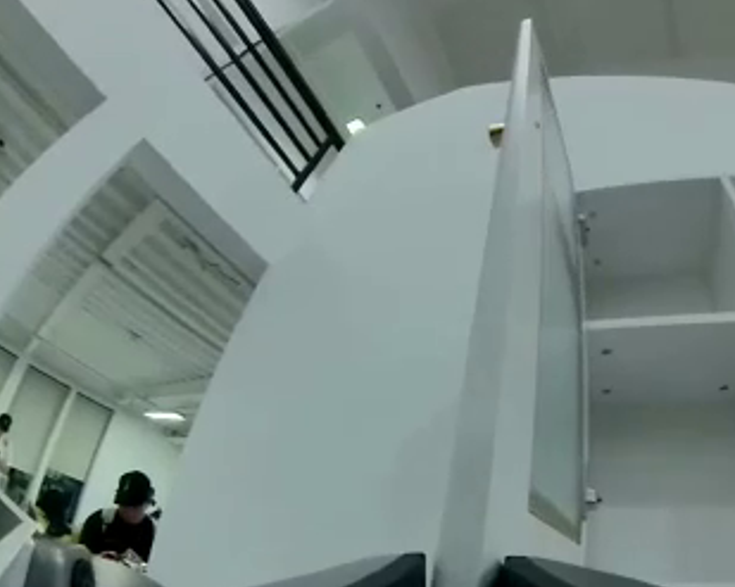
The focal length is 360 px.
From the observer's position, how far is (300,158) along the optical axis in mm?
2385

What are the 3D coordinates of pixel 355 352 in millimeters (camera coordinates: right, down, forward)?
(-36, 161, 1003)

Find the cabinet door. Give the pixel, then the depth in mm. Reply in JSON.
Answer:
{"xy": [486, 362], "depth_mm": 116}

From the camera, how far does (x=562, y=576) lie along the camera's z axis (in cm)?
5.8

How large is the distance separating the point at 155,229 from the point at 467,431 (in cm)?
225.9

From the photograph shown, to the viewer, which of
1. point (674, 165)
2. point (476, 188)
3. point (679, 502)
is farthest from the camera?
point (476, 188)

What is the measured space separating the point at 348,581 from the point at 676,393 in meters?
0.61

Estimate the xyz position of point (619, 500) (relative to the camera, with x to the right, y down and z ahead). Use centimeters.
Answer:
(38.2, 31.1, 39.9)

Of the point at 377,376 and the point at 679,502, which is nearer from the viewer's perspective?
the point at 679,502

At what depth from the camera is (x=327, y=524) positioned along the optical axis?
68.9 cm

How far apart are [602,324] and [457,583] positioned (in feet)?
1.35

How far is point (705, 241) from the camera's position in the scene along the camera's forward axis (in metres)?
0.51

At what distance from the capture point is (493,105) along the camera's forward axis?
5.888 ft

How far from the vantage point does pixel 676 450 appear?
0.39m

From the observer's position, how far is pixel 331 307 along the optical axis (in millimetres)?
1227

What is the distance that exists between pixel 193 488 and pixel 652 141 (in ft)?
6.18

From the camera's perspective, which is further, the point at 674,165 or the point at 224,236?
the point at 224,236

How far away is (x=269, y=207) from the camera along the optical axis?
1.83 meters
